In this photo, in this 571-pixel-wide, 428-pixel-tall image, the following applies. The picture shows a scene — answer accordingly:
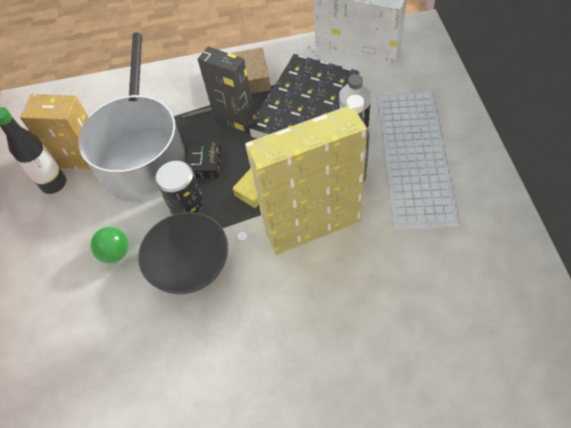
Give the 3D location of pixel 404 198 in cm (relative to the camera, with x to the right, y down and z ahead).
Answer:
(24.3, -3.2, 114.9)

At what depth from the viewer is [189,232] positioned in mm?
1139

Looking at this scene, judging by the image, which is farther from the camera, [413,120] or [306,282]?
[413,120]

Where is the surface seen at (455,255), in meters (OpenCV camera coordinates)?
(0.331, 0.080, 1.089)

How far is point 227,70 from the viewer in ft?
3.696

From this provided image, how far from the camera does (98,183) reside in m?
1.248

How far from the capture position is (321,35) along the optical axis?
54.34 inches

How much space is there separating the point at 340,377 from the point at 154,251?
432 mm

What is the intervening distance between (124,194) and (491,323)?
2.528 ft

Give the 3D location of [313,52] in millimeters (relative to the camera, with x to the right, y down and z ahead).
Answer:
(71, -402, 1399)

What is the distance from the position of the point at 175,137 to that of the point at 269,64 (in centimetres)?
36.6

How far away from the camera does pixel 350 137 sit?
89.6 cm

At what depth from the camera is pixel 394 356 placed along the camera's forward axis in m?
0.998

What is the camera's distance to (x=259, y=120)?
1.259m

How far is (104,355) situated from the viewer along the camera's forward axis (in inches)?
41.06

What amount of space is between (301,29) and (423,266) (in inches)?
76.04

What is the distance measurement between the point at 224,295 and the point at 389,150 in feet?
1.529

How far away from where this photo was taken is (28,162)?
114.6 cm

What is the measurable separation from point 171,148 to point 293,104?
303 mm
